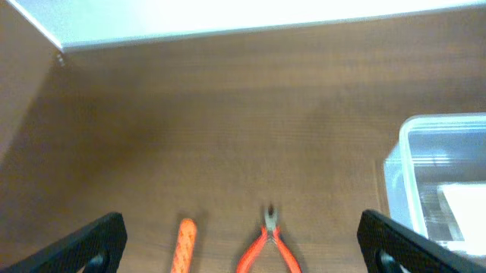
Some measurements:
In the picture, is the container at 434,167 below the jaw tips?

No

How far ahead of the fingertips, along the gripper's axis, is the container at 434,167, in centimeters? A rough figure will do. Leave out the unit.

20

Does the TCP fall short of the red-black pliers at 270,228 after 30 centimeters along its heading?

No

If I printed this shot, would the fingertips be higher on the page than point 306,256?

Yes

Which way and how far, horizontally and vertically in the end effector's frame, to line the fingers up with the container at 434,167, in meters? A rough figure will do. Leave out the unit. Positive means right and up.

(+0.25, -0.10)

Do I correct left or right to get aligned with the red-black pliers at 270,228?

right

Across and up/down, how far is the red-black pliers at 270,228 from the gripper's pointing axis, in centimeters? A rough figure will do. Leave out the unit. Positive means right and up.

(+3, -17)

